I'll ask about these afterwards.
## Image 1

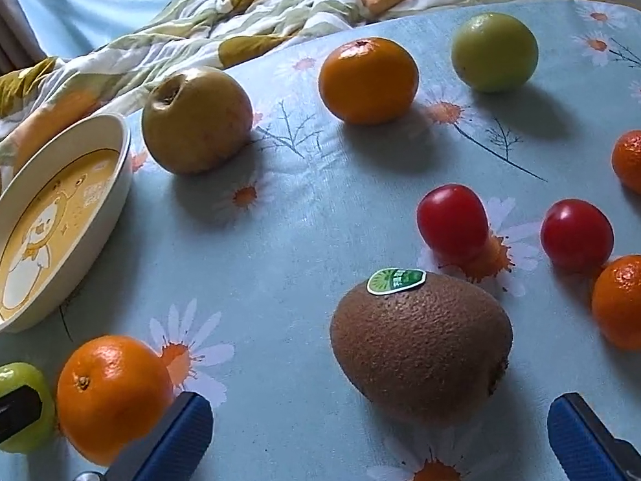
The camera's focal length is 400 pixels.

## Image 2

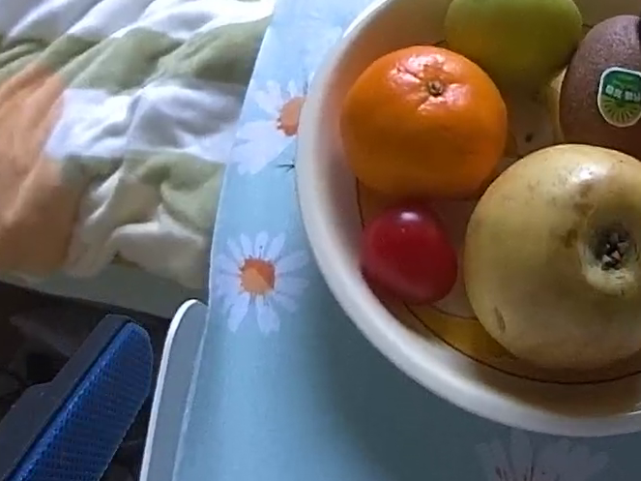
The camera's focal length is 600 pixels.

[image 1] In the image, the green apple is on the right.
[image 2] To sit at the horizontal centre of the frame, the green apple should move left.
